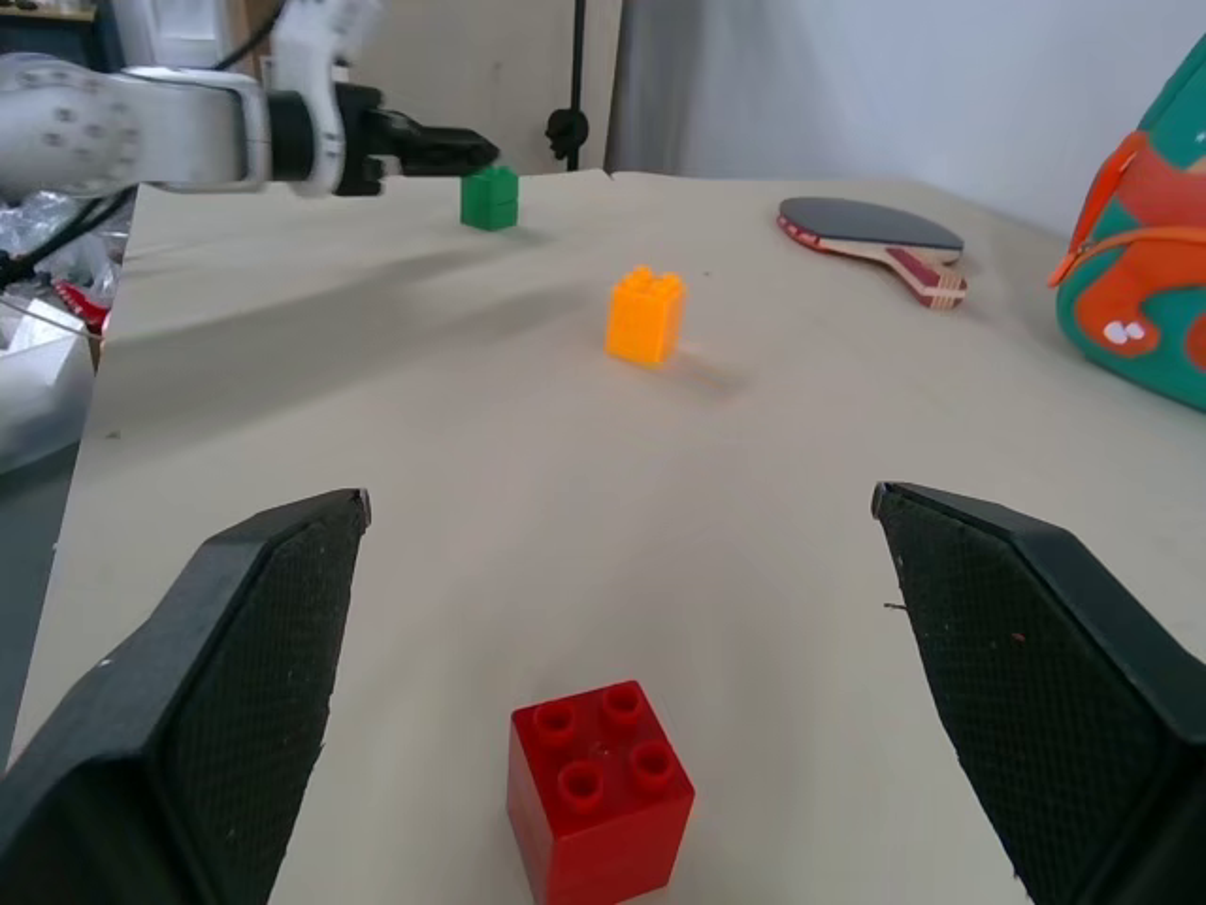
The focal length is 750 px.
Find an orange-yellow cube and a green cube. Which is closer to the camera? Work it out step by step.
Orange-yellow cube: pixel (647, 302), depth ≈ 37.8 cm
Green cube: pixel (492, 189), depth ≈ 53.8 cm
Depths: 37.8 < 53.8
Closer to the camera: orange-yellow cube
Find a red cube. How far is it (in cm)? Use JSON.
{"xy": [600, 792], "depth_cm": 14.4}
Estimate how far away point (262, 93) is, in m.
0.375
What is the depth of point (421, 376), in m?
0.359
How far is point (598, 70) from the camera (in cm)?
114.5
